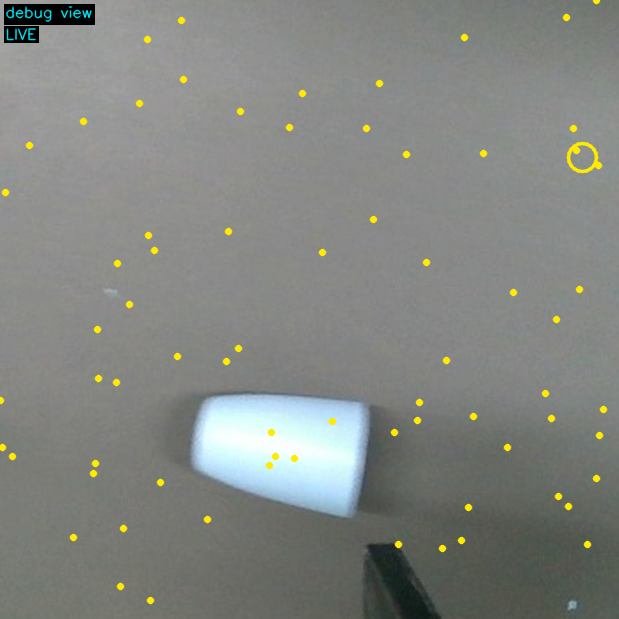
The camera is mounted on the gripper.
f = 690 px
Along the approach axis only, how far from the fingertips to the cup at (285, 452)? 27.6 centimetres
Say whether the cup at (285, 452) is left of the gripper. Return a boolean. false
